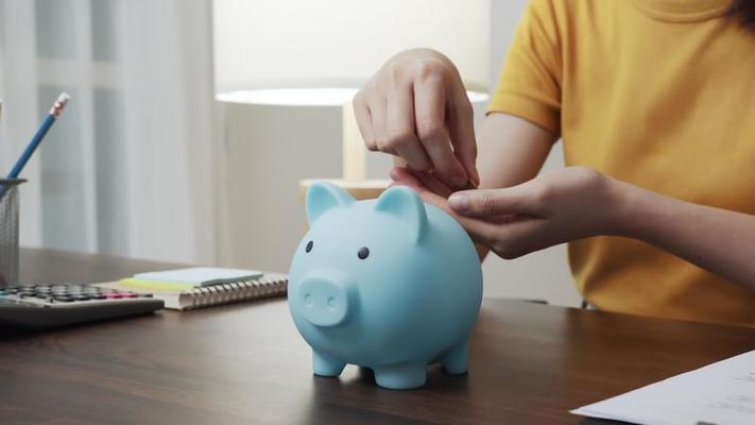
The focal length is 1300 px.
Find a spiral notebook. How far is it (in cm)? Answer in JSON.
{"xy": [212, 292], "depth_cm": 112.3}
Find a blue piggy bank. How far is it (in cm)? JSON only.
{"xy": [384, 285], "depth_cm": 83.3}
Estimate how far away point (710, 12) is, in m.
1.335
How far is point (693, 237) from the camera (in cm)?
114.5
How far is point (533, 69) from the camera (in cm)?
141.4
